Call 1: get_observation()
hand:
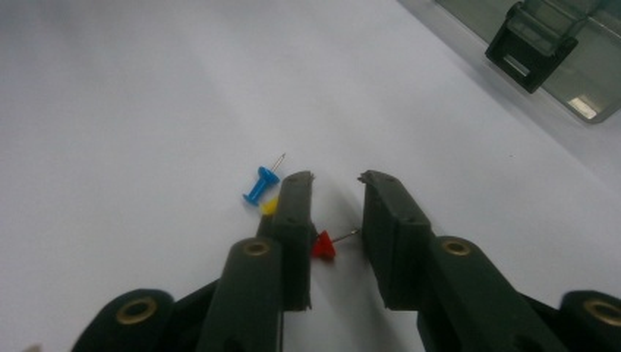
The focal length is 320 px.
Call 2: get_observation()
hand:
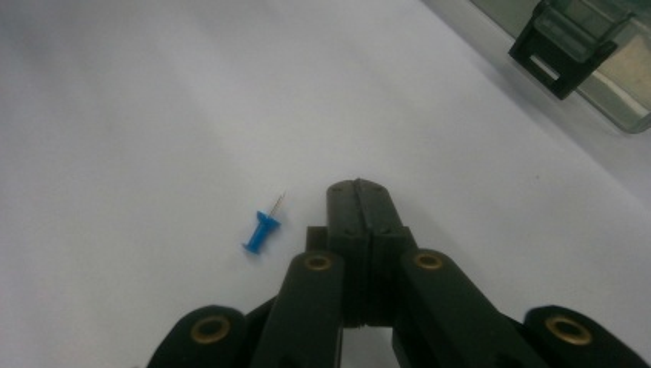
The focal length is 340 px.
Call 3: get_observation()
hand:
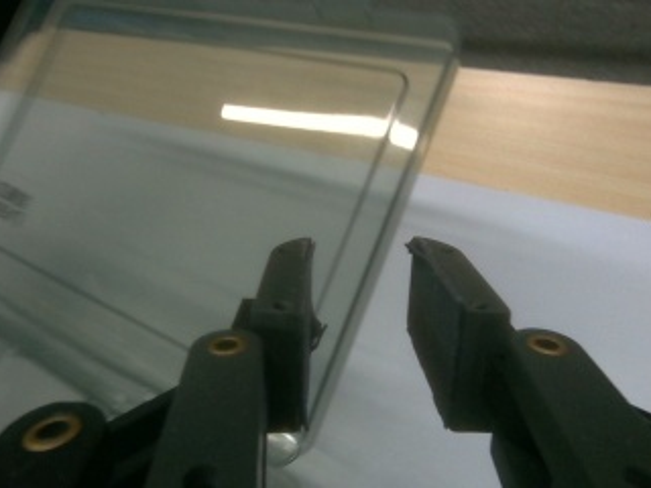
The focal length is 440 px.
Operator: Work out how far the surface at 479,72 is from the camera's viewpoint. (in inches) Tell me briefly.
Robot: The surface at 479,72 sits 10.2 in from the camera.
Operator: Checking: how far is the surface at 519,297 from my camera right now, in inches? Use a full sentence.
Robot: The surface at 519,297 has a depth from the camera of 6.7 in.
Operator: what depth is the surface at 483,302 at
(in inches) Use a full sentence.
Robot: By my estimate, the surface at 483,302 is 2.8 in from the camera.
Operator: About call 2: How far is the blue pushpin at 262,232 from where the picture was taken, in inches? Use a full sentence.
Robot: The camera depth at the blue pushpin at 262,232 is 4.5 in.
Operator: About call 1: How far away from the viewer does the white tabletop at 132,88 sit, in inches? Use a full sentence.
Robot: From where the picture was taken, the white tabletop at 132,88 is about 5.6 in away.
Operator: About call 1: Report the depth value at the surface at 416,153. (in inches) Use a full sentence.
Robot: The z-distance from the camera to the surface at 416,153 is 5.0 in.
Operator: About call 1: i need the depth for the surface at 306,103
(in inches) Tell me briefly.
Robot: The camera depth at the surface at 306,103 is 5.4 in.
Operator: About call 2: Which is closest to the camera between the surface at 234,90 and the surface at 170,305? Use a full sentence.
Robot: Between the surface at 234,90 and the surface at 170,305, the one more in the foreground is the surface at 170,305.
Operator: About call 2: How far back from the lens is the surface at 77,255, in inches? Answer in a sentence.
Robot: The distance from the camera to the surface at 77,255 comes out to 4.7 in.
